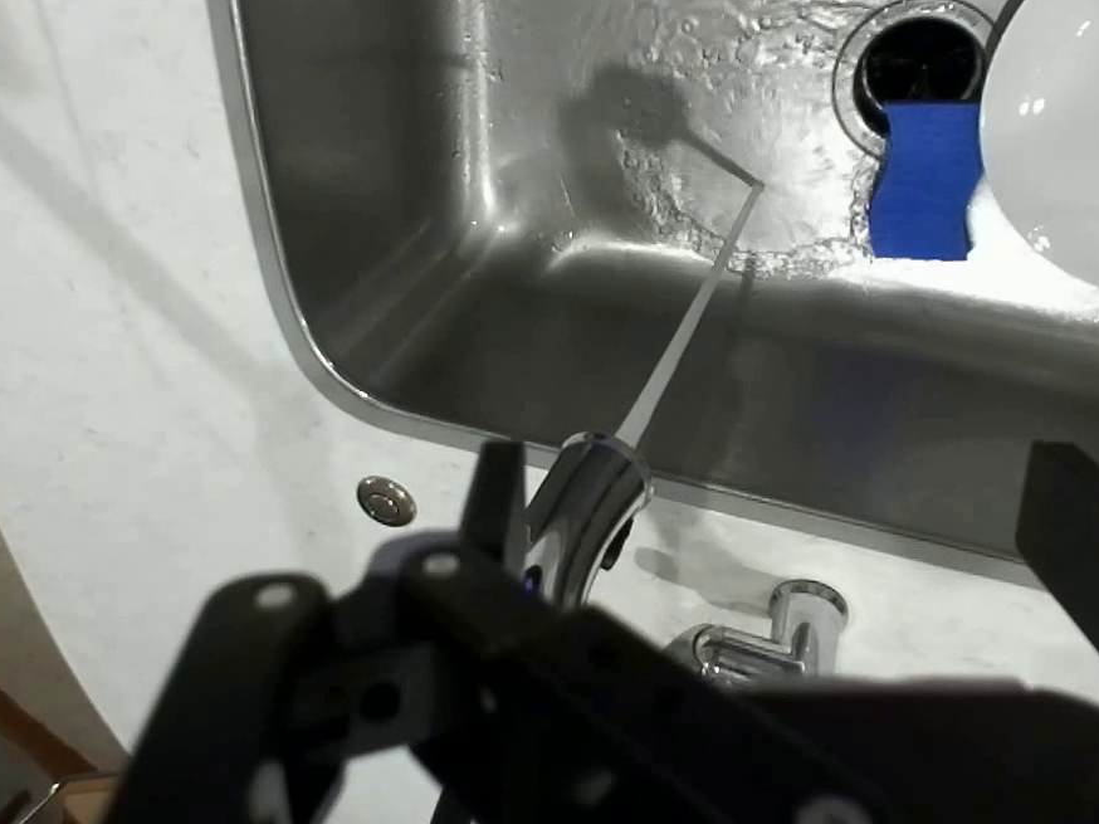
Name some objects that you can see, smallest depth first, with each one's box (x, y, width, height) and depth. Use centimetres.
chrome faucet: [503, 433, 150, 176], 38.6 cm
chrome faucet: [668, 580, 180, 106], 58.3 cm
blue sponge: [869, 102, 114, 158], 66.2 cm
round metal button: [357, 476, 59, 51], 68.0 cm

